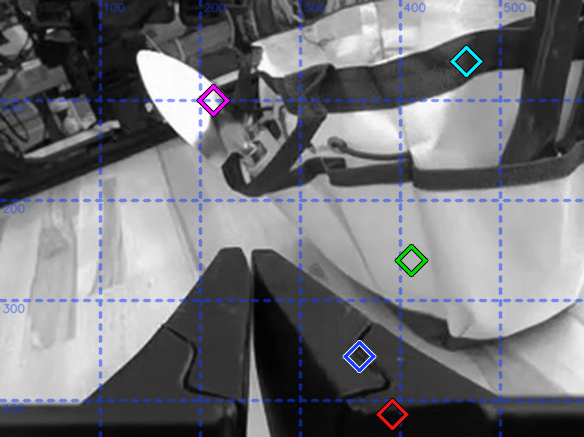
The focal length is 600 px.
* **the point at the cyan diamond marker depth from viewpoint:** 24cm
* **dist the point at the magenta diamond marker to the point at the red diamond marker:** 29cm
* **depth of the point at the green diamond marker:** 30cm
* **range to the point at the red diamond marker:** 6cm
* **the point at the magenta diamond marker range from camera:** 33cm
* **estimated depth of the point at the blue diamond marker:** 7cm
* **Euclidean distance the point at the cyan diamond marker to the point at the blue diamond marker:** 20cm
